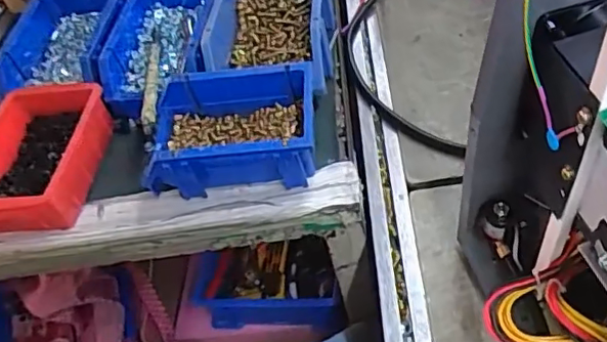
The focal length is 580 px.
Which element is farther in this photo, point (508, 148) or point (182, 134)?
point (182, 134)

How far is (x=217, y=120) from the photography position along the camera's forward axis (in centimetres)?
61.7

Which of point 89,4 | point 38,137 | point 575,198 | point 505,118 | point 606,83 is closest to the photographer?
point 606,83

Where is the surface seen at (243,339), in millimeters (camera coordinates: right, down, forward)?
(-78, 234, 874)

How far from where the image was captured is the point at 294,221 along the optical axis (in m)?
0.563

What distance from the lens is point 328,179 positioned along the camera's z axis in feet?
1.879

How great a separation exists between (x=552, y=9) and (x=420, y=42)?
15.18 inches

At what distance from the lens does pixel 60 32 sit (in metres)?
0.731

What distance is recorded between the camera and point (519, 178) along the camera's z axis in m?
0.466

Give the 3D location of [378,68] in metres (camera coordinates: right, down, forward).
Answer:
(0.094, -0.129, 0.717)

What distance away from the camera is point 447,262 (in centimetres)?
52.7

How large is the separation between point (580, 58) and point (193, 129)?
40.6 centimetres

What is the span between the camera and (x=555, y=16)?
1.094 feet

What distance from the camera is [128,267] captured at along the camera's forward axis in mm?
920

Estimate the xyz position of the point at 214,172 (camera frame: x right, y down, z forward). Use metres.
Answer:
(-0.082, 0.000, 0.586)

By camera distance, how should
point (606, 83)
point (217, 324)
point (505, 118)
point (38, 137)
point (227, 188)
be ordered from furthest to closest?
point (217, 324)
point (38, 137)
point (227, 188)
point (505, 118)
point (606, 83)

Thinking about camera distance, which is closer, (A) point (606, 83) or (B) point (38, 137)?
(A) point (606, 83)

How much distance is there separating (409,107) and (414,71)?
0.058 m

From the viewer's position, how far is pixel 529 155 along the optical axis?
43.9 cm

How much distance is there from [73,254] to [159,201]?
0.276 feet

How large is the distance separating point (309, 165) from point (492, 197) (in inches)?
7.28

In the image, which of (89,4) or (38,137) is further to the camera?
(89,4)

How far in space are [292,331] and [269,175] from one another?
346 mm
